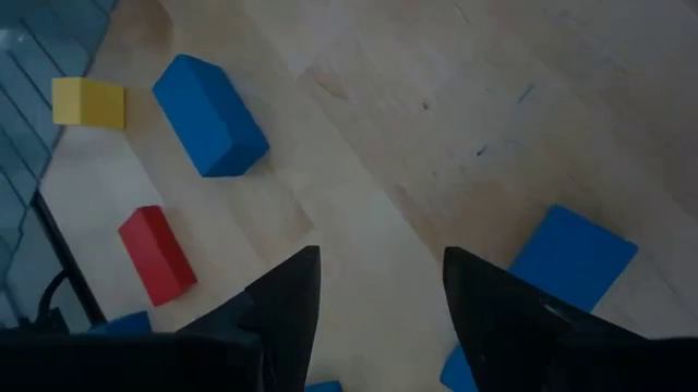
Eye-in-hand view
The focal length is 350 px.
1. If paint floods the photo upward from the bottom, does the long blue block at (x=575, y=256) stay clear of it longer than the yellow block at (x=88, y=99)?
no
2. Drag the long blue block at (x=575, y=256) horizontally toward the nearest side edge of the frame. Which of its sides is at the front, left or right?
right
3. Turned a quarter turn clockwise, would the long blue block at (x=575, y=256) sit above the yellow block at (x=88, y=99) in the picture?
no
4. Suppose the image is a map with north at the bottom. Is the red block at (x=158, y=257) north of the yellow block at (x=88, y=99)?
yes
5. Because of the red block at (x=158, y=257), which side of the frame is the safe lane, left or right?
right
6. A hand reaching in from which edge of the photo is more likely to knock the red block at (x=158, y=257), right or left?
left
